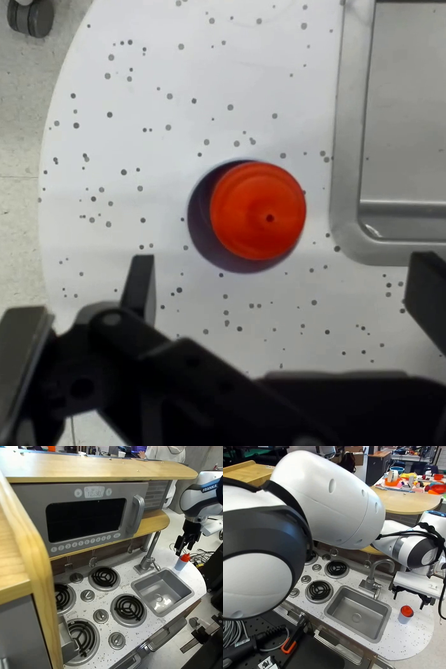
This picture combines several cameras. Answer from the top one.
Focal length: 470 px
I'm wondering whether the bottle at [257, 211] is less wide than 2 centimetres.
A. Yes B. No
B
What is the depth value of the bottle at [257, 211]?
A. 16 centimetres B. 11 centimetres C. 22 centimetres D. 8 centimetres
A
